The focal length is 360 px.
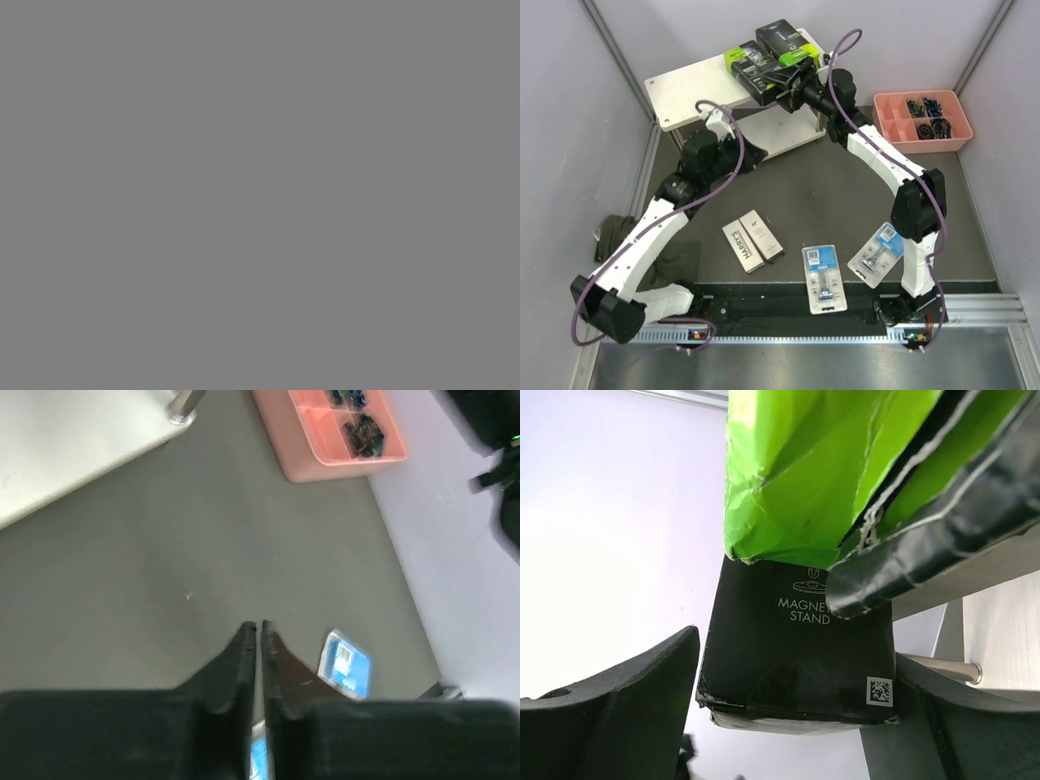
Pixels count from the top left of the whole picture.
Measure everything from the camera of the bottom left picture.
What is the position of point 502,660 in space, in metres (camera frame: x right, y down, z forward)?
(0.480, 0.149, 0.715)

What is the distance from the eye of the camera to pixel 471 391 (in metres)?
0.195

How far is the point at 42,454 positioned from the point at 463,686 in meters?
0.856

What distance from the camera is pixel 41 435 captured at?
34.9cm

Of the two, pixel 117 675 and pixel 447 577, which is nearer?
pixel 117 675

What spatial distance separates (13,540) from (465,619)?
78.9 centimetres

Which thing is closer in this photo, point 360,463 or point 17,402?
point 17,402

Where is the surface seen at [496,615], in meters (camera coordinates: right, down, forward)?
(0.461, 0.059, 0.704)

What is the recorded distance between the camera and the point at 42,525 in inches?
15.34

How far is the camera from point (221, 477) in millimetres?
556

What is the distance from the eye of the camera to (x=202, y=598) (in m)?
0.482

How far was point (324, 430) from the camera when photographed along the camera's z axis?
66.4 centimetres

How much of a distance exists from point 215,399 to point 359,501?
0.354 metres

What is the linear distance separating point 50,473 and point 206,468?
244mm

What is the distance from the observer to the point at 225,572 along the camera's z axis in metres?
0.515

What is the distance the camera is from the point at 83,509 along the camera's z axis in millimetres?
420

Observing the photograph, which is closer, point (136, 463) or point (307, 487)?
point (136, 463)
